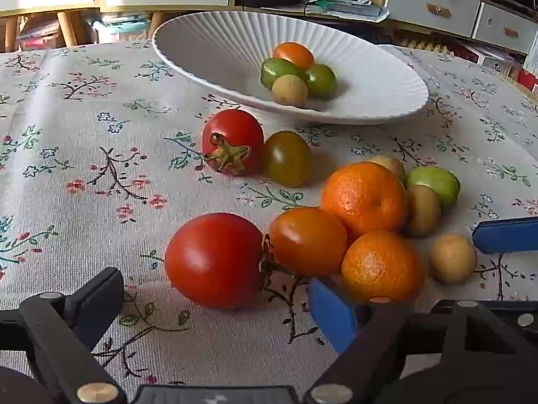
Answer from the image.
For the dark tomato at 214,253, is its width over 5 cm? no
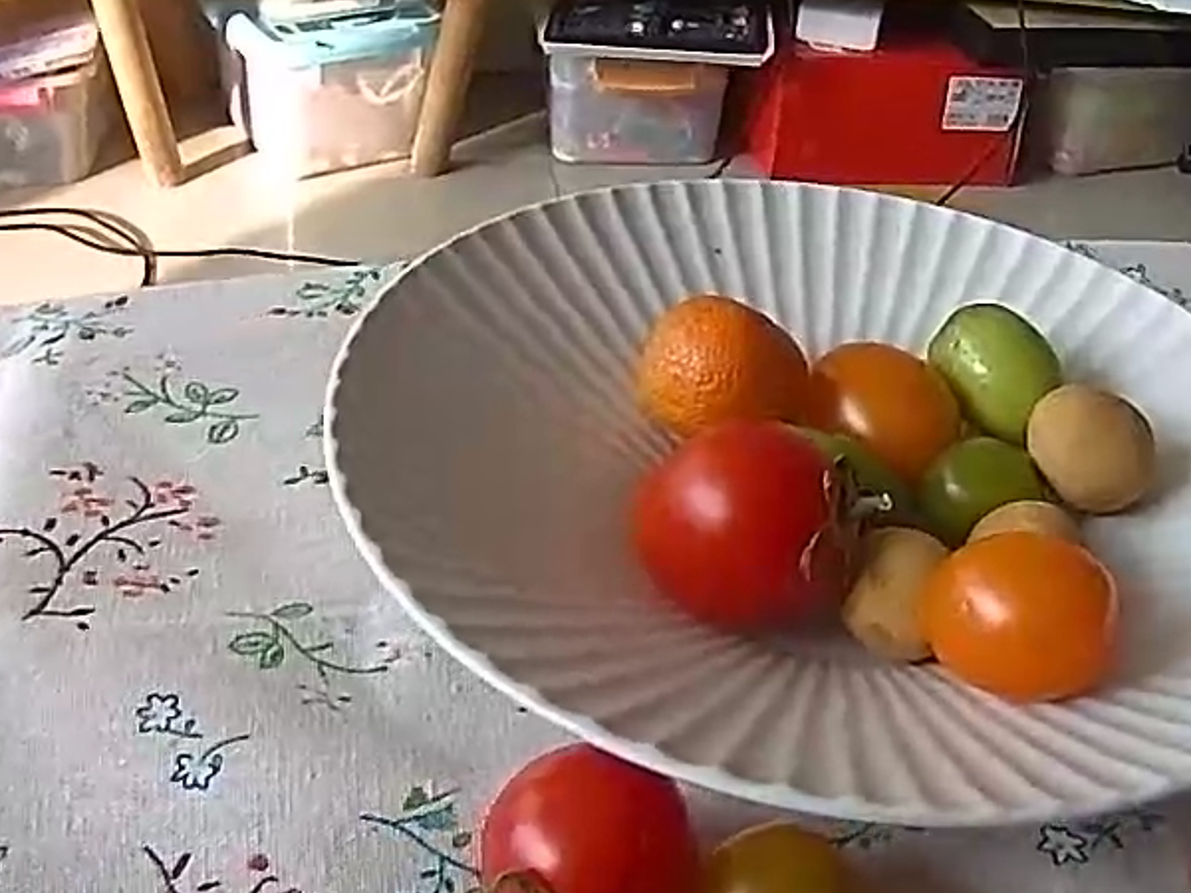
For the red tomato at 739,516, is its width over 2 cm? yes
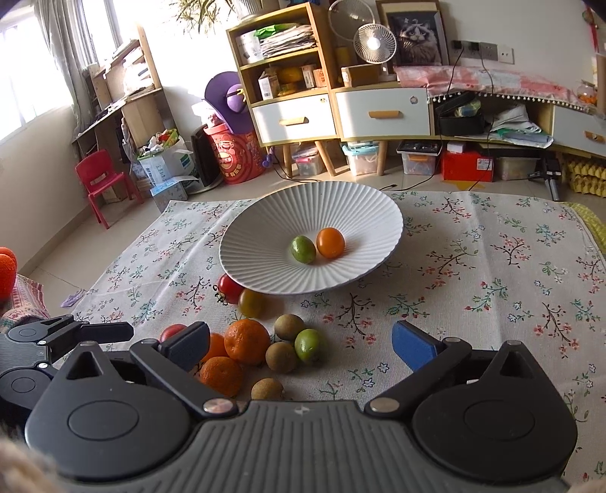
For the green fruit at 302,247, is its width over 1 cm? yes
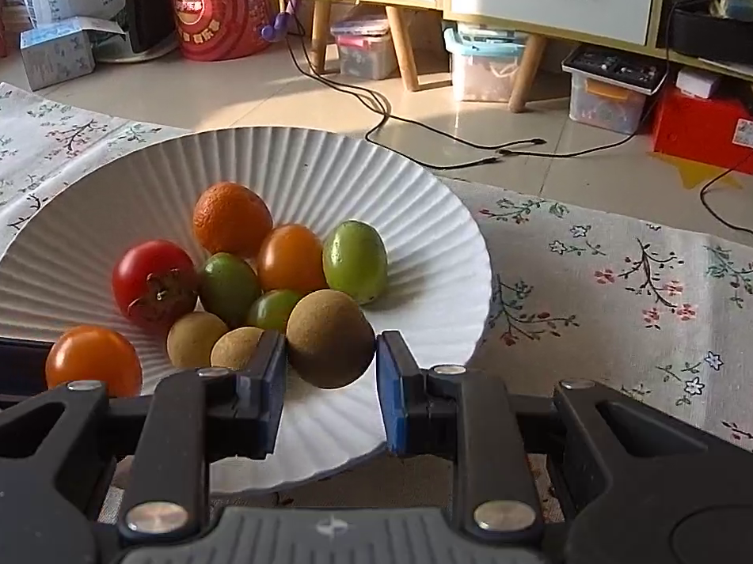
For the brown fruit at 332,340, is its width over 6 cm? no
